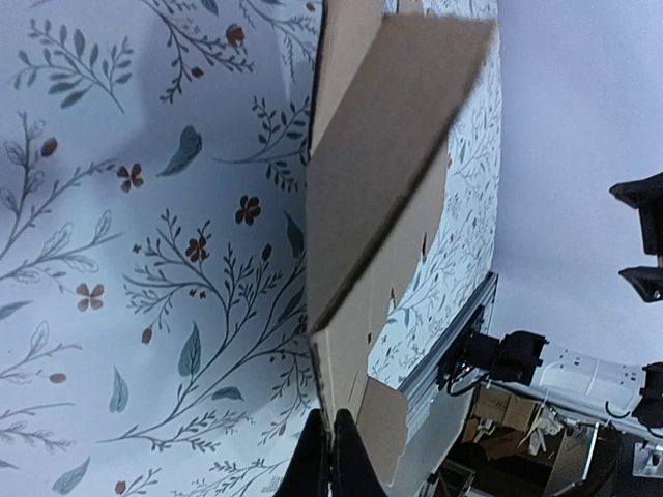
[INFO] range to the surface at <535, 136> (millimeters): 557
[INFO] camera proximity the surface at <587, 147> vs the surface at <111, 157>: surface at <111, 157>
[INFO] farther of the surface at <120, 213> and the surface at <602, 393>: surface at <602, 393>
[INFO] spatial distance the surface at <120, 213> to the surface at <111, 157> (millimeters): 24
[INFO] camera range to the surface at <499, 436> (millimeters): 3528
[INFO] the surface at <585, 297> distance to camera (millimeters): 601
